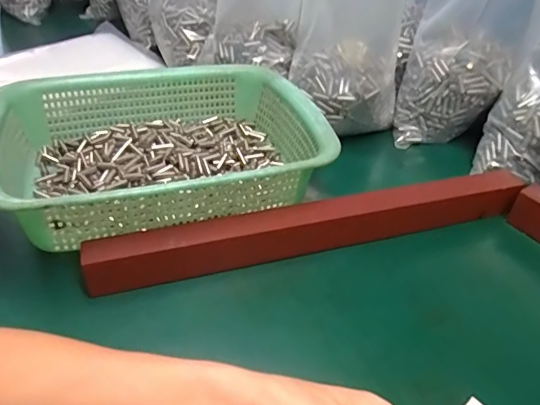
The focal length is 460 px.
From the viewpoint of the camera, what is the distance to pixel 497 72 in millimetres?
508

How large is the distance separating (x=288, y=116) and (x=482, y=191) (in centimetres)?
20.2

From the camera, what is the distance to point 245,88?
53.3 centimetres

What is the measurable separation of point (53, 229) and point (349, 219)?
0.236m

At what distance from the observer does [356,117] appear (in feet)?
1.714

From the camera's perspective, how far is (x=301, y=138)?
456 millimetres

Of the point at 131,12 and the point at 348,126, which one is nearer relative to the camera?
the point at 348,126

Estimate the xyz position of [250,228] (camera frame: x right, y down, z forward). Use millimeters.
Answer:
(-16, 21, 372)

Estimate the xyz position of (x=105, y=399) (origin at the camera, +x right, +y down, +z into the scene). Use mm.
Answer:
(-88, 105, 246)

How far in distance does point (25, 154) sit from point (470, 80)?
1.532 feet

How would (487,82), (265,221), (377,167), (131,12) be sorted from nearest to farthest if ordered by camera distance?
(265,221) → (487,82) → (377,167) → (131,12)

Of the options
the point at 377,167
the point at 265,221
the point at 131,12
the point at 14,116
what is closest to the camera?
the point at 265,221

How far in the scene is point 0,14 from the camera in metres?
0.776

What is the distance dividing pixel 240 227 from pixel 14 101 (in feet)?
0.850

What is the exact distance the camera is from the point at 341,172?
56.8cm

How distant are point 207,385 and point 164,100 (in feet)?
1.153

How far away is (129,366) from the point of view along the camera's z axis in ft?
0.855

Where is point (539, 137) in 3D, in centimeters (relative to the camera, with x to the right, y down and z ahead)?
(26.0, -6.2, 45.4)

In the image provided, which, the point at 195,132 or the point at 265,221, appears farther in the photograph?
the point at 195,132

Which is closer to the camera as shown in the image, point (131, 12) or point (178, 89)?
point (178, 89)

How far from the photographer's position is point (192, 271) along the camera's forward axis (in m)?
0.374

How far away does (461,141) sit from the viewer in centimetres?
56.4

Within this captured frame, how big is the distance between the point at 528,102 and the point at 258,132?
0.276 m
